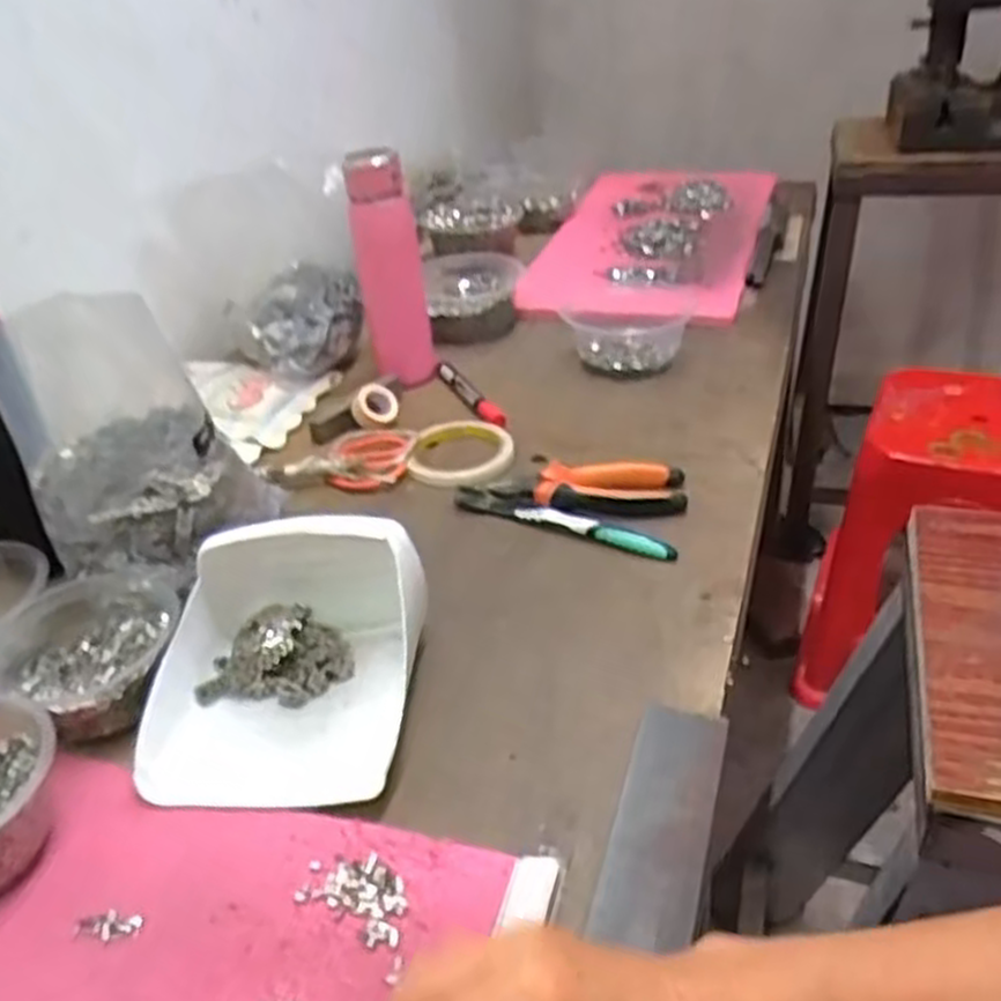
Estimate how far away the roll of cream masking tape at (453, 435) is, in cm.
81.7
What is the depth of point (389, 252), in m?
0.876
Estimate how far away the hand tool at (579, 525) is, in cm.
70.5
